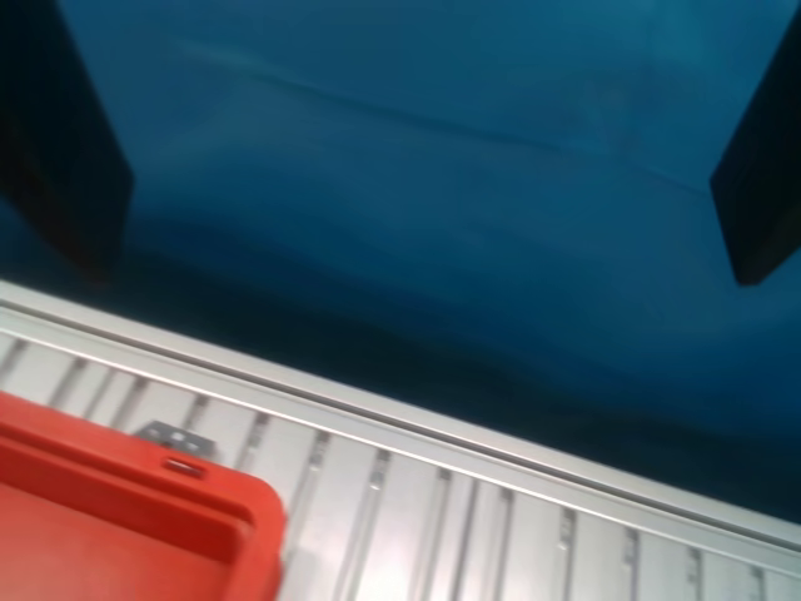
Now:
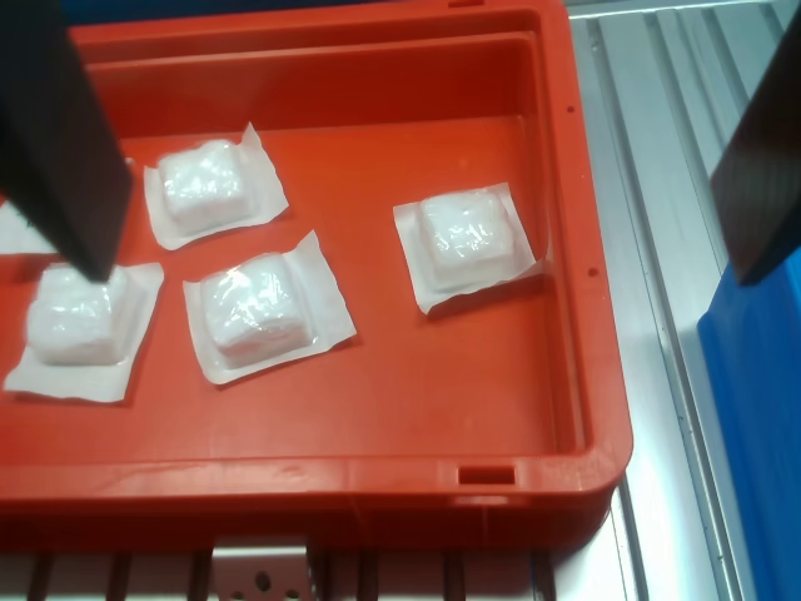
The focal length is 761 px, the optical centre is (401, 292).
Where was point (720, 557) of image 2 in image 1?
out of view
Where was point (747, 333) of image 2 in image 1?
out of view
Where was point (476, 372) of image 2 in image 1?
out of view
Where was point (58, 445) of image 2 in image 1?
out of view
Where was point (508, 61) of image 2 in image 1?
[218, 531]
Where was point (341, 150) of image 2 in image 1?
[13, 533]
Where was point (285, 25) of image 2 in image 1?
out of view
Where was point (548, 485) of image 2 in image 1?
out of view
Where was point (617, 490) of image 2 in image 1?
out of view
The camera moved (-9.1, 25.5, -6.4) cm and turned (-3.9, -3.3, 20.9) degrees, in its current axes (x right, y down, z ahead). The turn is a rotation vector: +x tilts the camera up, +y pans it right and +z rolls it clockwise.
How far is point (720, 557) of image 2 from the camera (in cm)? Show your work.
Same point in image 1: out of view, so can't triangulate
Depth ≈ 34.2 cm
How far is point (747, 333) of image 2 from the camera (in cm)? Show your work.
Same point in image 1: out of view, so can't triangulate
Depth ≈ 33.4 cm
